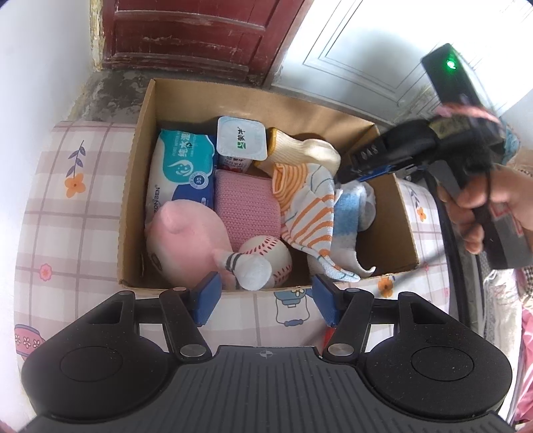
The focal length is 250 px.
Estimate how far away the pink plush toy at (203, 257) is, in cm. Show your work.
Real size: about 8.4 cm
Edges: (155, 213), (235, 287)
Size in pixels = sqrt((235 - 155)^2 + (287 - 213)^2) = 109 px
Depth = focal length * real size / size in pixels = 250 * 8.4 / 109 = 19.3 cm
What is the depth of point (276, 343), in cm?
27.6
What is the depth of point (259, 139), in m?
0.298
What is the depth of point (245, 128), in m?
0.296
